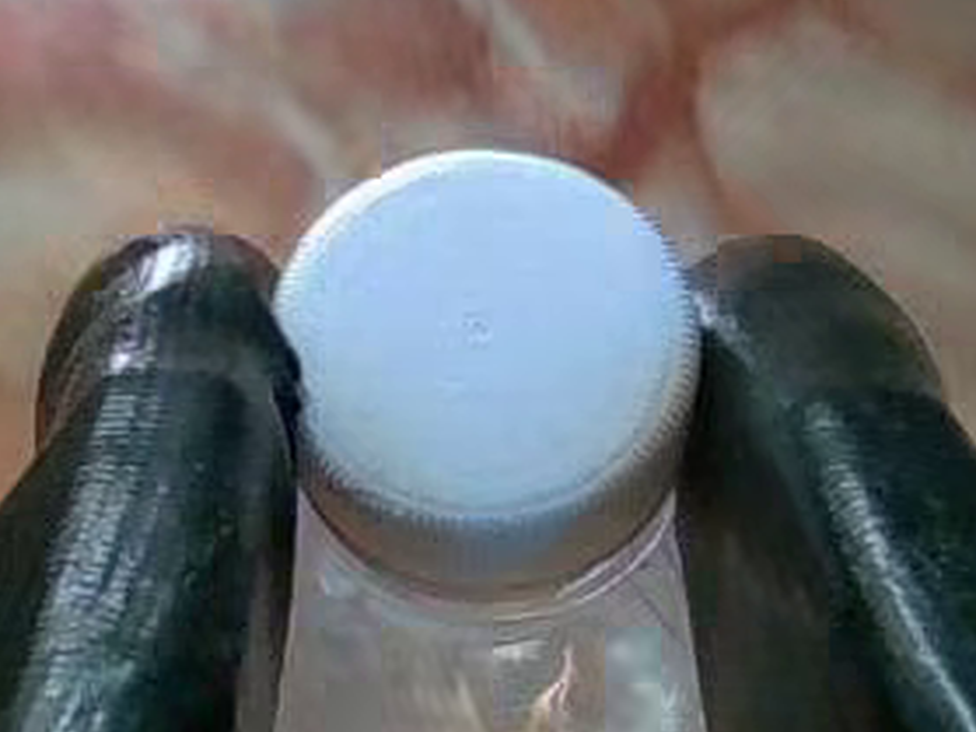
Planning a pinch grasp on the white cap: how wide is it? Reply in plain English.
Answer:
Close to 2.6 centimeters.
